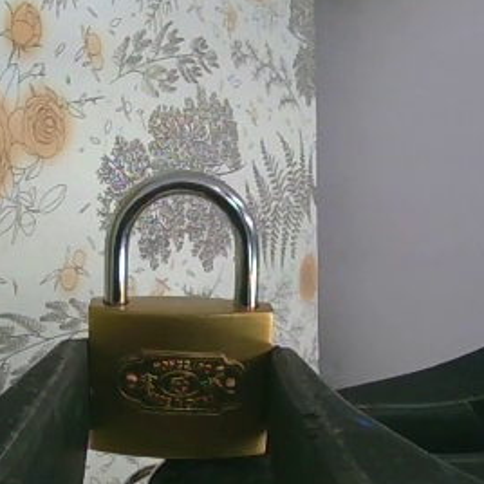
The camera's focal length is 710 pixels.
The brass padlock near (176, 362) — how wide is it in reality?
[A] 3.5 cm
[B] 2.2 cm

A

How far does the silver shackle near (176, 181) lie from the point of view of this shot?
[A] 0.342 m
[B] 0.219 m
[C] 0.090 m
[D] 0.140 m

D

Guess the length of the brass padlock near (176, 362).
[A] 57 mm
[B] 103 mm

A

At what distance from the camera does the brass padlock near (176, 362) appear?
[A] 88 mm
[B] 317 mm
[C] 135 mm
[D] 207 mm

C

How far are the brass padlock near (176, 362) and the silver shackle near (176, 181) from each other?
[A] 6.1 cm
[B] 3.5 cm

B

